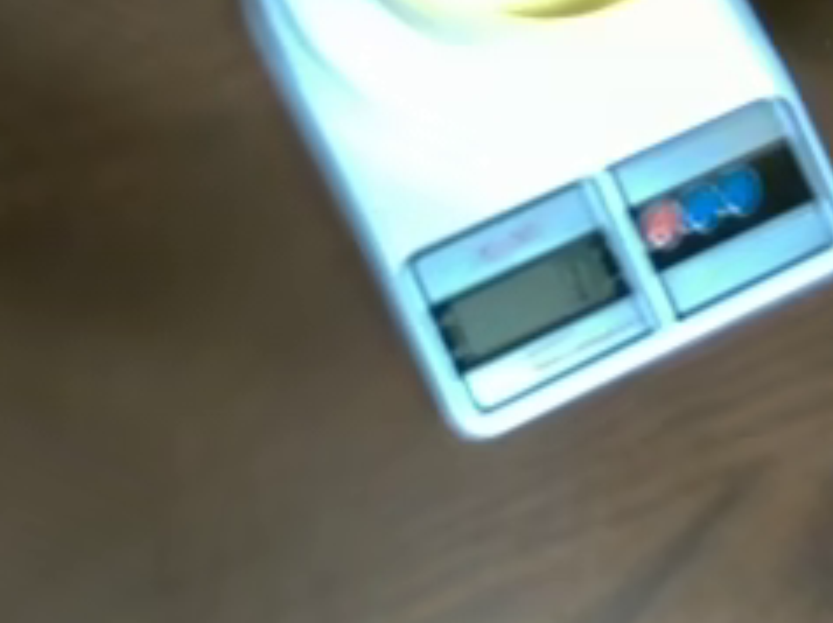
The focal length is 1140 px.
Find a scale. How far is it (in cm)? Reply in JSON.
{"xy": [572, 162], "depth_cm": 36.8}
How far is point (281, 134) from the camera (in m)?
0.386
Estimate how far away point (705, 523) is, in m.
0.372
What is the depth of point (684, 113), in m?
0.375
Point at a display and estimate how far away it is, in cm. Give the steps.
Location: (565, 285)
Edges: (445, 342), (615, 260)
Size in pixels = √((615 − 445)² + (342 − 260)²) = 189 px
Actual size ≈ 6.2 cm
Distance = focal length × actual size / size in pixels = 1140 × 6.2 / 189 = 37.4 cm
